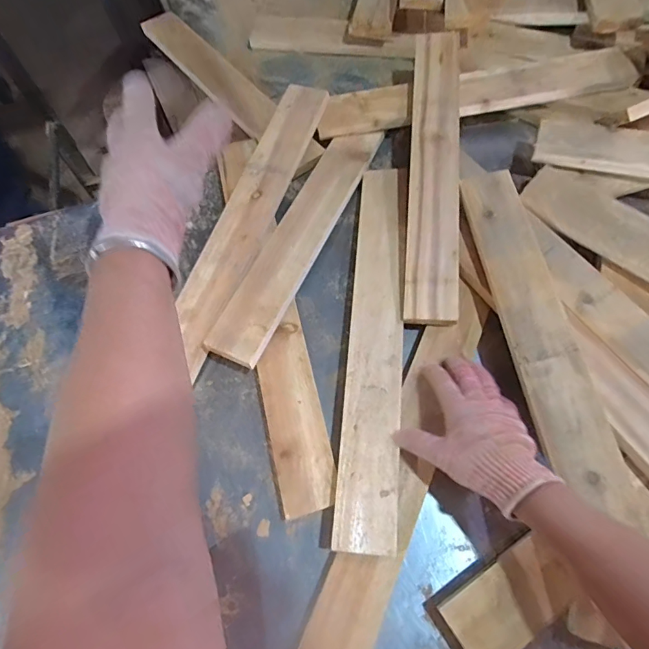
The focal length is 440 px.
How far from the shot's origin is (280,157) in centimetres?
66.7

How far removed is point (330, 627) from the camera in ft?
1.472

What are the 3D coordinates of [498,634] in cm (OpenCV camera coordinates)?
(17.1, 30.5, 43.3)

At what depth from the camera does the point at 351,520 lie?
0.473 meters

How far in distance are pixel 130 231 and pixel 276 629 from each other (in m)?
0.434

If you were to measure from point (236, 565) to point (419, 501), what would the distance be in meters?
0.218

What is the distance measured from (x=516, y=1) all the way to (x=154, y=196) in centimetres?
85.7

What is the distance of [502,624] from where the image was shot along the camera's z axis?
0.437 m

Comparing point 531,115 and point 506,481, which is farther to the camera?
point 531,115

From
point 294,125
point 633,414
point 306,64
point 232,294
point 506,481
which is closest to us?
point 506,481

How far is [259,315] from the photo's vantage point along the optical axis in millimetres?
570

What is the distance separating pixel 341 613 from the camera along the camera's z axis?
17.84 inches

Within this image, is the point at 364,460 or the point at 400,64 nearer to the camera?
the point at 364,460

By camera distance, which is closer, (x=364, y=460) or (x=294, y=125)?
(x=364, y=460)

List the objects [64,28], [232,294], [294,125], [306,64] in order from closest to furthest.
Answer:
[232,294]
[294,125]
[306,64]
[64,28]

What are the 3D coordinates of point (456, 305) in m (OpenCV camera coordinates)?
(0.168, -0.024, 0.564)

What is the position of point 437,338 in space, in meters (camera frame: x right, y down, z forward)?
(0.148, 0.018, 0.578)

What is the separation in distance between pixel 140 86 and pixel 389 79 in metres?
0.574

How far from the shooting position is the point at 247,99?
77.3 cm

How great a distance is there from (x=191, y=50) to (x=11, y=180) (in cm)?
107.2

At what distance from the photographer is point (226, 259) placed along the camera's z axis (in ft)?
2.024

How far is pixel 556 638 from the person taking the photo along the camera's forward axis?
0.453m

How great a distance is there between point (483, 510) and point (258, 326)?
0.345 metres
